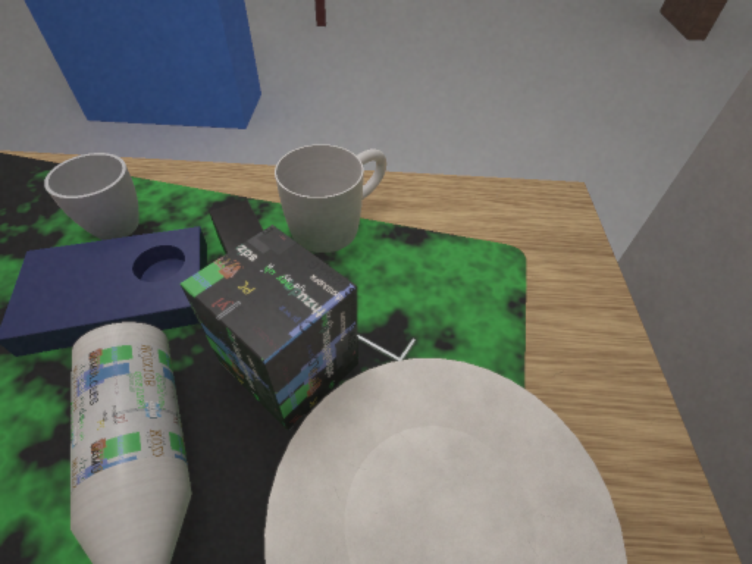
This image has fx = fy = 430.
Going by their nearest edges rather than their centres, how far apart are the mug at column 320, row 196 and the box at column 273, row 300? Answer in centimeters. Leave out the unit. 5.7
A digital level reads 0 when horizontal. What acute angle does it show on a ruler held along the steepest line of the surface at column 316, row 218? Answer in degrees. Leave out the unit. 88
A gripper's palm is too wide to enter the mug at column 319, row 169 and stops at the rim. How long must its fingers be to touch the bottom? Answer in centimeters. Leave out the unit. 6.3
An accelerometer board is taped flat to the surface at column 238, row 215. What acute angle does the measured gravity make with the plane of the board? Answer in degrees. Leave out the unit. 90
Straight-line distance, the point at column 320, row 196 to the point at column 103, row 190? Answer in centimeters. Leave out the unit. 17.5
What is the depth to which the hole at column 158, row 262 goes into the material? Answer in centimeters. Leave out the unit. 1.7
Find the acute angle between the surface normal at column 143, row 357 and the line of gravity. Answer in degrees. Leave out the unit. 42
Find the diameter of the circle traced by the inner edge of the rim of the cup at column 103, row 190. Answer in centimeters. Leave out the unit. 5.4
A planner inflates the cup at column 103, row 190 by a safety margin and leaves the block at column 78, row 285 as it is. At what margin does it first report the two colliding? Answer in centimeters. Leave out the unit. 1.5
